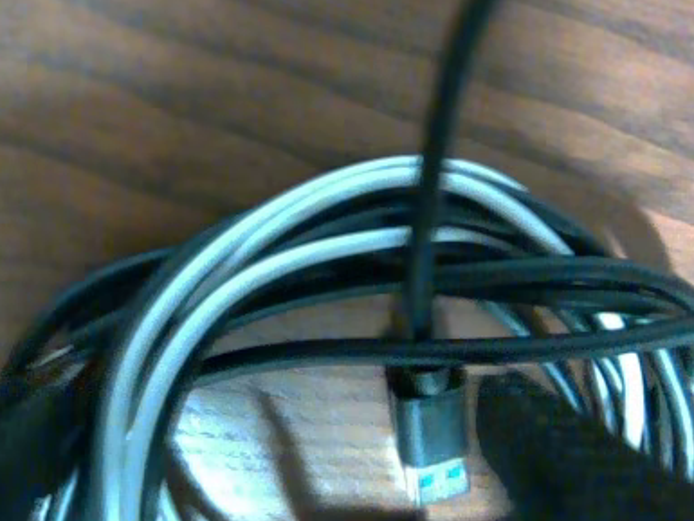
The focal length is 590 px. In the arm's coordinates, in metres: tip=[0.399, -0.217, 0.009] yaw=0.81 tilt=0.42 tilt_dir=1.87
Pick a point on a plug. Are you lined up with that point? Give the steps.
Plug: pixel (428, 390)
Going straight down, the gripper lands at: (243, 383)
Offset right in the image ≈ 0.031 m
Offset up in the image ≈ -0.001 m
Image right, in the arm's axes = (cos(yaw), sin(yaw)) = (cos(0.81), sin(0.81)) = (0.689, 0.724)
Image up, in the arm's axes = (-sin(yaw), cos(yaw)) = (-0.724, 0.689)
Move = offset right × image right + offset up × image up = 0.031 × (0.689, 0.724) + (-0.001) × (-0.724, 0.689) = (0.022, 0.022) m
New position = tip + move = (0.399, -0.217) + (0.022, 0.022) = (0.421, -0.195) m
Distance to move = √(0.022² + 0.022²) = 0.031 m
Lined up (within 0.02 m)? 0.031 ≥ 0.02, so no
